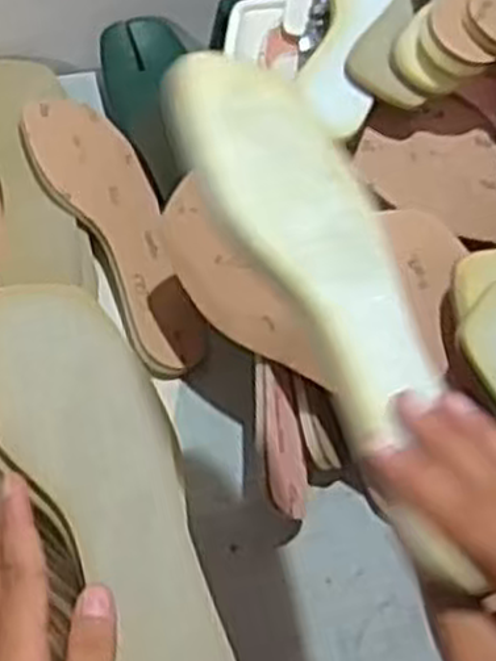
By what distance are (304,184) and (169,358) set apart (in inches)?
11.58

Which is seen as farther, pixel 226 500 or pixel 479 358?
pixel 226 500

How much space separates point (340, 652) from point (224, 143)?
13.60 inches

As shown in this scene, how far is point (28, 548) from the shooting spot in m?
0.399

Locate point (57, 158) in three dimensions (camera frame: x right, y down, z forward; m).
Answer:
(-0.144, -0.130, 0.733)

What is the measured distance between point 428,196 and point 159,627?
1.065ft

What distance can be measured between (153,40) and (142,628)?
0.528 meters

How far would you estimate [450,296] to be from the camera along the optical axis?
0.579 metres

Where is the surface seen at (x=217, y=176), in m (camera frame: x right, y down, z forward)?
(-0.012, -0.062, 0.395)

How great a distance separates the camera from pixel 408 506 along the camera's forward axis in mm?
349

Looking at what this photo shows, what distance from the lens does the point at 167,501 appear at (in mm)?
475

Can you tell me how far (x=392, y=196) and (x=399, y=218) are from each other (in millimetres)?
25

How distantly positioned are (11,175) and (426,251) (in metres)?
0.322

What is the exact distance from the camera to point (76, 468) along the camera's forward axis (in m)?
0.472

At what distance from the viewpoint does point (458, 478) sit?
0.349m

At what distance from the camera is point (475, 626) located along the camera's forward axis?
0.348m

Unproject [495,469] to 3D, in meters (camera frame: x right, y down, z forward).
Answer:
(0.087, 0.049, 0.361)

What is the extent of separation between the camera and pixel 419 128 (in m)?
0.634

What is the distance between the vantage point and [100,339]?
0.504 m
